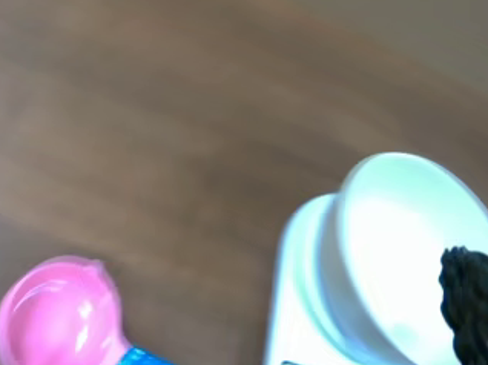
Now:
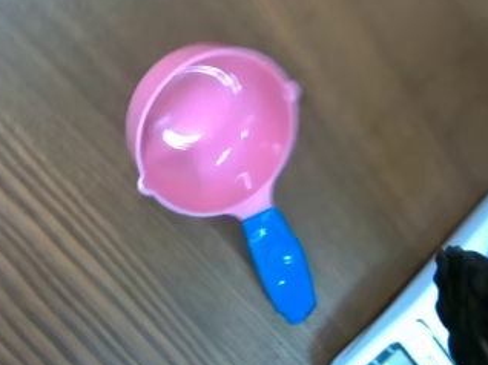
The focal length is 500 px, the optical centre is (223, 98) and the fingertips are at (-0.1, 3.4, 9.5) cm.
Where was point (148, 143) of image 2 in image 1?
[25, 359]
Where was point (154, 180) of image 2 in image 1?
out of view
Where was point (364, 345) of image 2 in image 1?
out of view
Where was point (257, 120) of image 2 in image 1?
[89, 297]
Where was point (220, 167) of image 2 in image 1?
[86, 346]
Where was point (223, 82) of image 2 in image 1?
[52, 288]
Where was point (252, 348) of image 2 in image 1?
out of view
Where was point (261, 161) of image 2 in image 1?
[106, 319]
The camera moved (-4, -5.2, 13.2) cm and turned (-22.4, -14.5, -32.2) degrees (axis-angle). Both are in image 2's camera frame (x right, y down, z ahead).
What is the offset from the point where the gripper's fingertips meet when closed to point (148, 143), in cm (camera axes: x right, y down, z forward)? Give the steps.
Match in image 1: (25, 359)
Lens distortion: small
With the camera's turn undone = (25, 359) rotated by (22.4, 14.5, 32.2) degrees = (124, 53)
Disparity in y = 53 − 143 = -90 px
Pixels from centre = 53 − 98 = -45 px
Depth = (focal length × move down − pixels from centre × move ahead) / disparity = (500 × (-5.2) − (-45) × 13.2) / (-90) = (-2600 − (-594)) / (-90) = -2006 / (-90) = 22.3 cm
Right of the camera = (x − centre x) × depth / focal length = (148 − 223) × 22.3 / 500 = -3.3 cm
Down from the camera = (y − centre y) × depth / focal length = (143 − 98) × 22.3 / 500 = 2.0 cm
Offset = (right, down, depth) − fingertips = (-3.3, 2.0, 22.3) − (-0.1, 3.4, 9.5) = (-3.2, -1.4, 12.8) cm
Is that point where the fingertips would close? no
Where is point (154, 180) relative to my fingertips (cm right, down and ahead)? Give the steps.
Match in image 1: out of view, so can't triangulate
Depth by eye ≈ 21.0 cm
Right of the camera = (x − centre x) × depth / focal length = (154 − 223) × 21.0 / 500 = -2.9 cm
Down from the camera = (y − centre y) × depth / focal length = (180 − 98) × 21.0 / 500 = 3.4 cm
Offset = (right, down, depth) − fingertips = (-2.9, 3.4, 21.0) − (-0.1, 3.4, 9.5) = (-2.8, 0.0, 11.5) cm
Is that point where the fingertips would close? no
